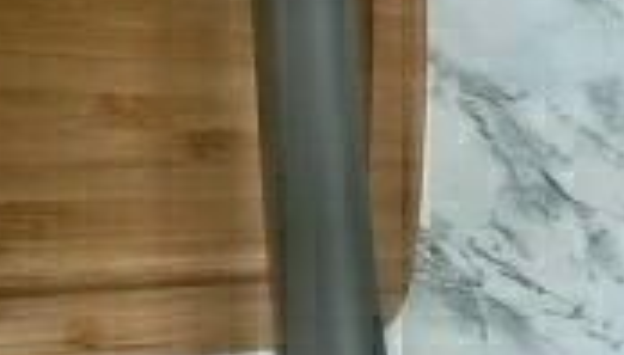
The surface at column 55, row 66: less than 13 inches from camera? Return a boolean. true
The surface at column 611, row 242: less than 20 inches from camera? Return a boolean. true
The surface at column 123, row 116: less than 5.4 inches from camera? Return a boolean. false
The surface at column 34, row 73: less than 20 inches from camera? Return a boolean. true
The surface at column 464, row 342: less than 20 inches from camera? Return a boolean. true
